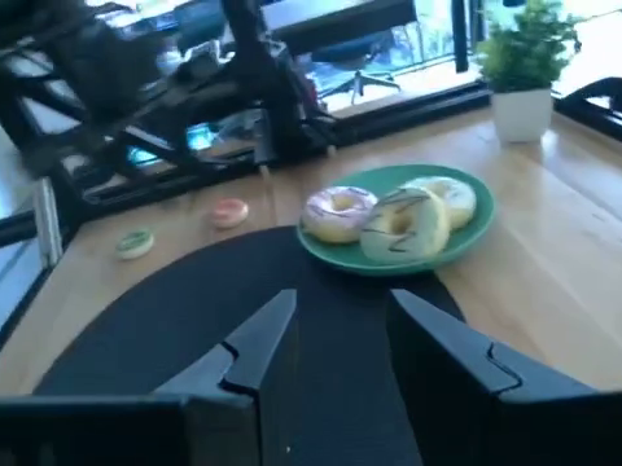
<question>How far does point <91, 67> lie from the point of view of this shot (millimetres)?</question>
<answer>Roughly 310 mm</answer>
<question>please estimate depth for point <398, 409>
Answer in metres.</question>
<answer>Roughly 0.277 m</answer>
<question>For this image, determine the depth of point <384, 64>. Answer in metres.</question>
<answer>Roughly 3.173 m</answer>
